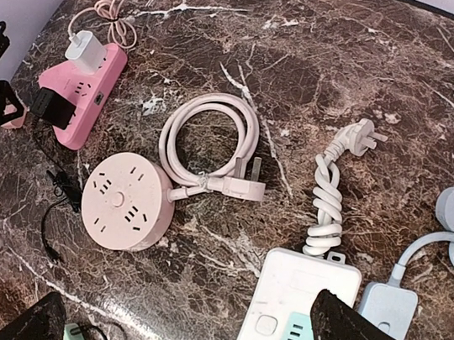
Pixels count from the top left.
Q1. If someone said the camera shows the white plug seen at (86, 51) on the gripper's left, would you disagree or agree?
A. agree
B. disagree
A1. A. agree

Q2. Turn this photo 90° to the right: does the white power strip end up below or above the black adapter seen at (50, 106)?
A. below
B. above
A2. A. below

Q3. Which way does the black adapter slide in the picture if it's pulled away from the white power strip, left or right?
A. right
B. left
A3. B. left

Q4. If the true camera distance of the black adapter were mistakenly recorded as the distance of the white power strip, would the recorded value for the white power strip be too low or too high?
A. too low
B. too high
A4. B. too high

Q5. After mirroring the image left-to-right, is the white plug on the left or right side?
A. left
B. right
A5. B. right

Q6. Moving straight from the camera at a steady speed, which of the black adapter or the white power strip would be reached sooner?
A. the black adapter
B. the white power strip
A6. B. the white power strip

